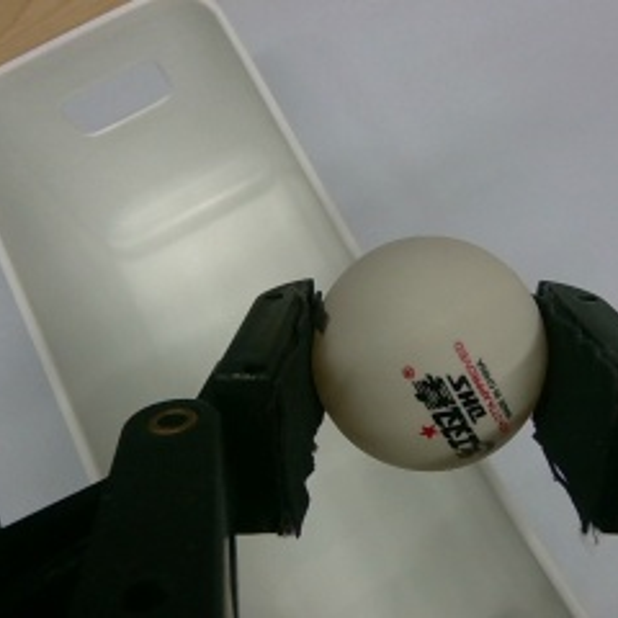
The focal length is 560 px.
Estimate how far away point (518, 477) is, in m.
0.23
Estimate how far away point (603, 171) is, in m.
0.26
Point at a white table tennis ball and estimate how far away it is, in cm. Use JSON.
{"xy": [428, 343], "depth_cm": 8.5}
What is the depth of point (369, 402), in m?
0.09
